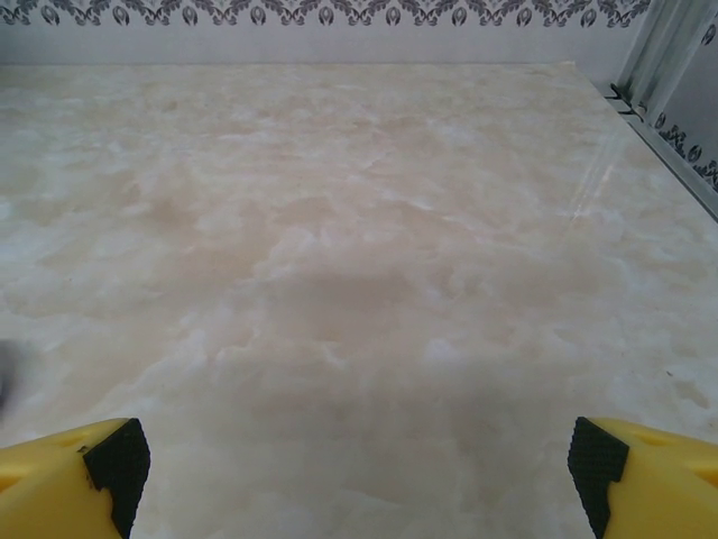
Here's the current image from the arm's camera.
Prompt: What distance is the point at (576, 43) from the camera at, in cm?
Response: ~41.6 cm

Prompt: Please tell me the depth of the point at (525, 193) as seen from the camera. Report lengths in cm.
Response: ~28.7 cm

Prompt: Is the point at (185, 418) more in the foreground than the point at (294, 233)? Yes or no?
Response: yes

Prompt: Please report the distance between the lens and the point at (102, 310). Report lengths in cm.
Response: ~21.6 cm

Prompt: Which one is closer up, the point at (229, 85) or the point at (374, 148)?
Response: the point at (374, 148)

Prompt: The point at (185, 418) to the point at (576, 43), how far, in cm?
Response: ~45.8 cm

